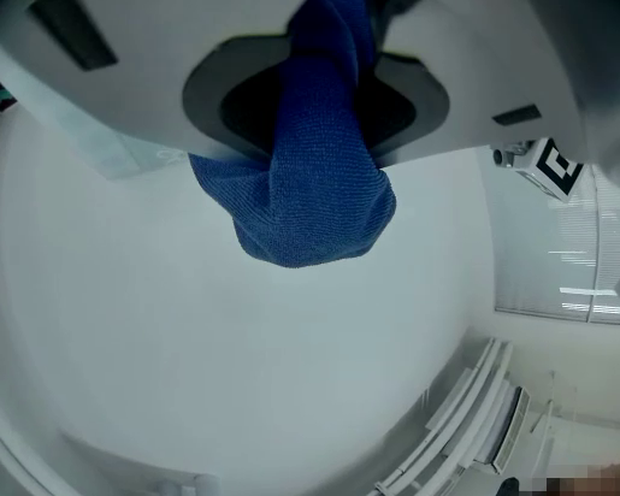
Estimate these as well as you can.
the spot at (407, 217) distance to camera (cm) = 101.5
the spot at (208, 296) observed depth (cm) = 52.8
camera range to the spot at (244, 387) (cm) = 53.9
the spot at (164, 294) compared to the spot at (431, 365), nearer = spot at (164, 294)
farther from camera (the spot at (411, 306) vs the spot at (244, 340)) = spot at (411, 306)
